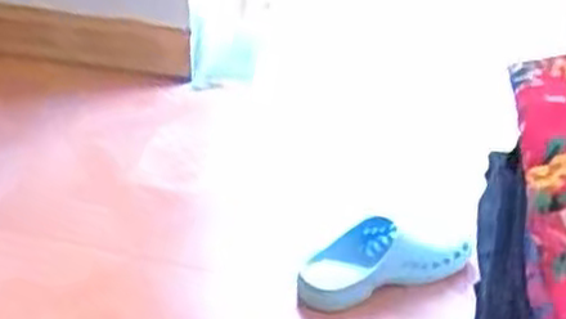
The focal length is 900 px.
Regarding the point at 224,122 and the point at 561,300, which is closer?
the point at 561,300

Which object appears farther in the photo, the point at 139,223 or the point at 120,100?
the point at 120,100

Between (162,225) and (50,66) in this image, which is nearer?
(162,225)

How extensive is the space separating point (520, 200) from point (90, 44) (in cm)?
135.7

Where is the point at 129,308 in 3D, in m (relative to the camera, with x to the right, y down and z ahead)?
(-0.209, 0.202, 1.222)

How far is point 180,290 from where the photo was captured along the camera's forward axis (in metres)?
1.208

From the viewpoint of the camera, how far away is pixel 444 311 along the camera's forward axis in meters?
1.230

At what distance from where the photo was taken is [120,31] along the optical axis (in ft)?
5.537

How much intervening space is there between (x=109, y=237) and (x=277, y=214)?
9.90 inches

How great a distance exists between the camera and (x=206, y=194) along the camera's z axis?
1414 mm

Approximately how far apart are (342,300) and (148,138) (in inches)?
19.29

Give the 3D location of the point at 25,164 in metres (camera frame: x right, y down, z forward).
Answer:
(-0.445, 0.008, 1.538)

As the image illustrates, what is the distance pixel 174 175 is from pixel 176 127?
0.145 m

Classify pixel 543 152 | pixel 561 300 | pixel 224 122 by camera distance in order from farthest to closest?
pixel 224 122 → pixel 543 152 → pixel 561 300

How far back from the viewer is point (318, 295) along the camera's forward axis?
124.0cm

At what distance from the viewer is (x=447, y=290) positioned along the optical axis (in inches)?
49.44

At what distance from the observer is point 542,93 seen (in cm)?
54.1

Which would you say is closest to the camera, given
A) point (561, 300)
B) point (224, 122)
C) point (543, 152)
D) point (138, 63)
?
point (561, 300)

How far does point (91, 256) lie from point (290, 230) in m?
0.291

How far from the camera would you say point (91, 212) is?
1384 millimetres

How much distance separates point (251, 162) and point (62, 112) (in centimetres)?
40.1

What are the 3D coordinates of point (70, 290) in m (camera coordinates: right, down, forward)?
(-0.303, 0.186, 1.274)

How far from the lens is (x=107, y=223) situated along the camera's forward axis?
4.467 feet
